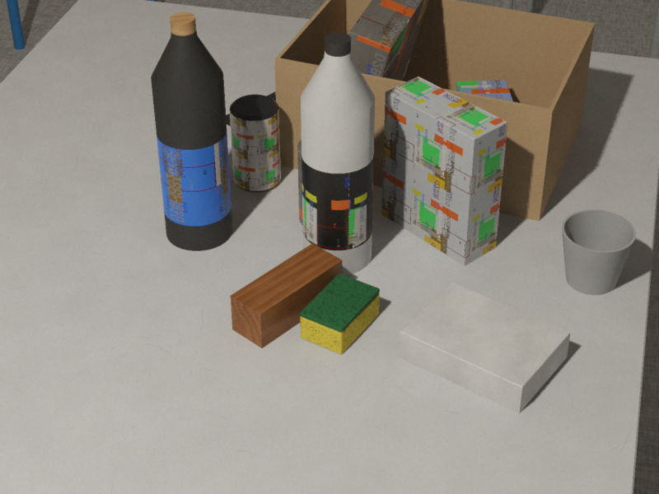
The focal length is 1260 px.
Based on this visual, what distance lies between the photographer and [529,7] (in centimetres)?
356.9

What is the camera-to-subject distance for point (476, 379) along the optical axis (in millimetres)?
1407

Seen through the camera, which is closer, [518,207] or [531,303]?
[531,303]

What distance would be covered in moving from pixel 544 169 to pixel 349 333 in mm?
366

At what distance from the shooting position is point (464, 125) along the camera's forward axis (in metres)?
1.52

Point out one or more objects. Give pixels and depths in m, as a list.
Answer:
- can (255, 142): 1.687 m
- cup (595, 235): 1.586 m

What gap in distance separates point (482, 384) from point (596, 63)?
0.82m

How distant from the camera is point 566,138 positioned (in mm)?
1758

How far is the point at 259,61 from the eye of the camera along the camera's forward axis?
204.2cm

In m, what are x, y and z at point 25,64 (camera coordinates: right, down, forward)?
(-0.492, -0.295, 2.035)

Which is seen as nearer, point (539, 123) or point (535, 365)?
point (535, 365)

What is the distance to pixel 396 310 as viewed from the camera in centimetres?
153.5

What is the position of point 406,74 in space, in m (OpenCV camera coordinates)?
(0.118, -0.265, 1.933)

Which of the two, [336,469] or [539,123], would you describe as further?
[539,123]

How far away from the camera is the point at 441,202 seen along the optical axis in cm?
158.8

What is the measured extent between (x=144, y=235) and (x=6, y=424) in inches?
14.41

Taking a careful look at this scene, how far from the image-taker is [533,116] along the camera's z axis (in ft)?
5.24

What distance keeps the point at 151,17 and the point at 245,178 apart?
0.57 m
